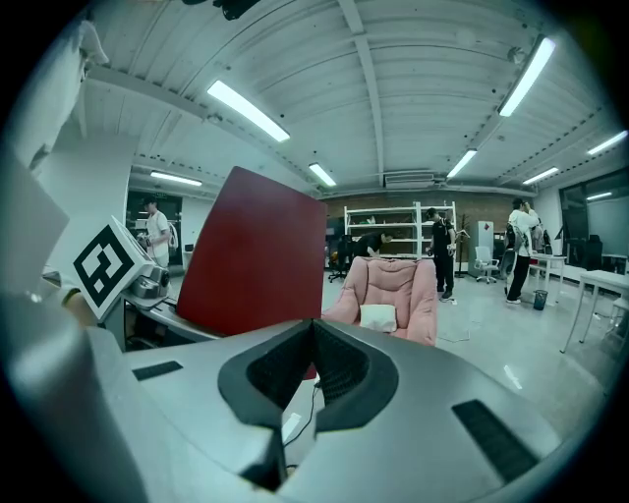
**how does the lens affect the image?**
Fisheye distortion with dark corners

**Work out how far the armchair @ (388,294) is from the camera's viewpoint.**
I'd estimate 101 centimetres.

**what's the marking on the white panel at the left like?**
It's a black-and-white square fiducial-style marker, tilted to look like a diamond.

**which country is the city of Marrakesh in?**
Morocco

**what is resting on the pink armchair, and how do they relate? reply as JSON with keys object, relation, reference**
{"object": "pale cushion or cloth", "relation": "on", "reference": "pink armchair"}

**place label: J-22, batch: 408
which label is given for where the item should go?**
J-22

